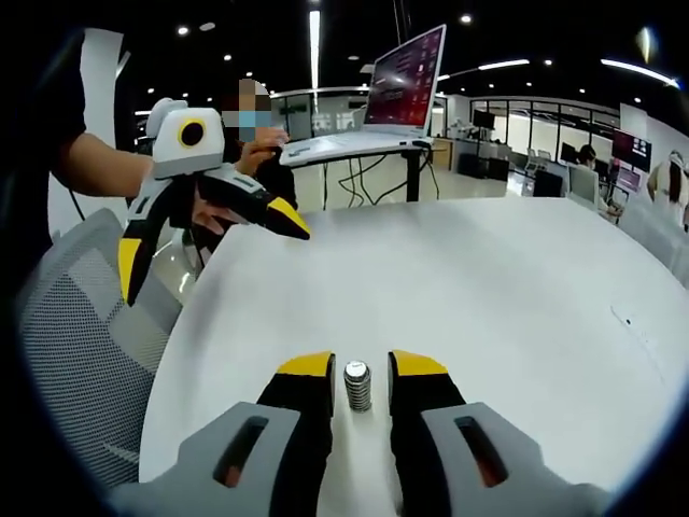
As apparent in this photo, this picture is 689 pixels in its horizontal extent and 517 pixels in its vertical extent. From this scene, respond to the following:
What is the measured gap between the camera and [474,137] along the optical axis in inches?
166.99

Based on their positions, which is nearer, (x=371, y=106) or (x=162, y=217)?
(x=162, y=217)

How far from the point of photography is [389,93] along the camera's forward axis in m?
0.439

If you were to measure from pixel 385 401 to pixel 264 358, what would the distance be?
11.2 cm

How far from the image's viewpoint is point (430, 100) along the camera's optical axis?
30.5 cm

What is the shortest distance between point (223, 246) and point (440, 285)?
0.372m

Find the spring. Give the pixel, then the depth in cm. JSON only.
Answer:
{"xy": [357, 386], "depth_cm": 11.2}

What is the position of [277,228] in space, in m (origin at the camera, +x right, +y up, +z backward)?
(-0.069, 0.023, -0.197)

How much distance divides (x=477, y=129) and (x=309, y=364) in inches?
223.84

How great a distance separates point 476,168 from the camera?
430.4cm

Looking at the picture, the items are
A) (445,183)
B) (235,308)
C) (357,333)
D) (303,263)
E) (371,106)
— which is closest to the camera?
(357,333)

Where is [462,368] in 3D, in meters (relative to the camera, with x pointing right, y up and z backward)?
(0.090, -0.096, -0.158)

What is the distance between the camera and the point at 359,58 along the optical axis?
141.75 inches

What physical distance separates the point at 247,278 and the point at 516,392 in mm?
333

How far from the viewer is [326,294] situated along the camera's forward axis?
0.256 metres

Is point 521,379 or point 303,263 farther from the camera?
point 303,263

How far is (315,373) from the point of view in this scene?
83mm

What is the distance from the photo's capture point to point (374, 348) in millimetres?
188
